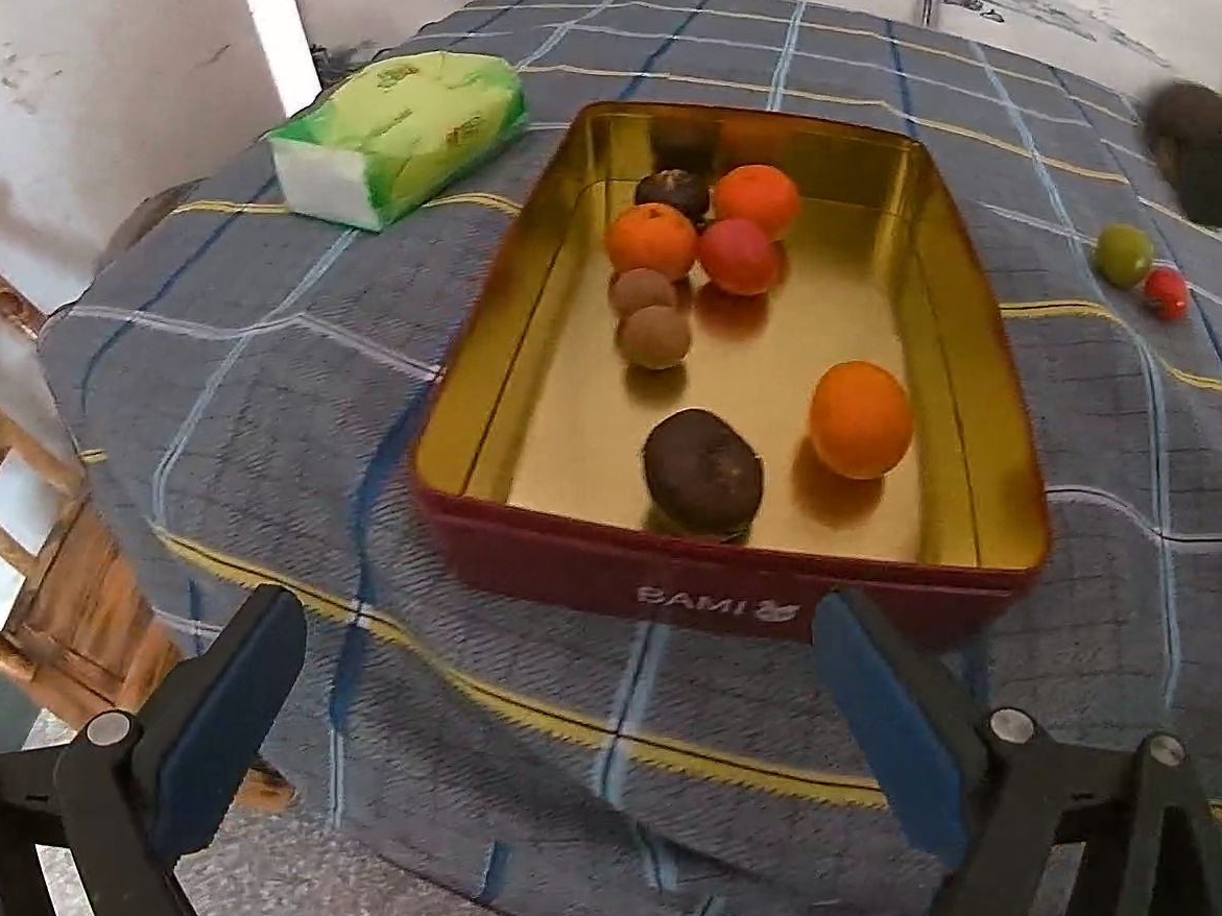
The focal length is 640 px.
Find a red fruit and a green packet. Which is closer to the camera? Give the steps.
Red fruit: pixel (734, 249), depth ≈ 25.0 cm
Green packet: pixel (357, 161), depth ≈ 29.5 cm
Compare the depths: 25.0 < 29.5
Closer: red fruit
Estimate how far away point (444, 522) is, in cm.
16.1
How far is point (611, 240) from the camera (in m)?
0.265
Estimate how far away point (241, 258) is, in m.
0.331
